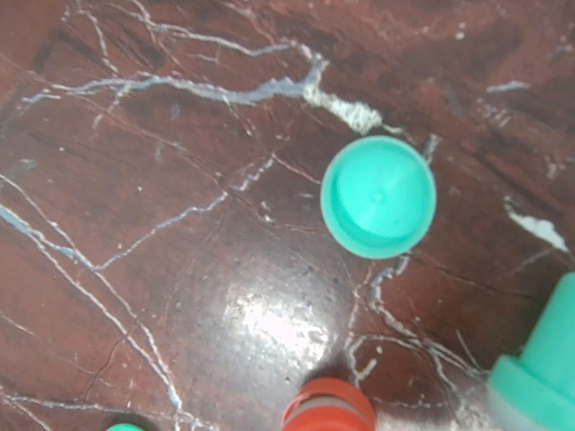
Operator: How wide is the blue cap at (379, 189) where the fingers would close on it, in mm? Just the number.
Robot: 27
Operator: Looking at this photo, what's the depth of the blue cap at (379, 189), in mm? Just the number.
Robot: 97
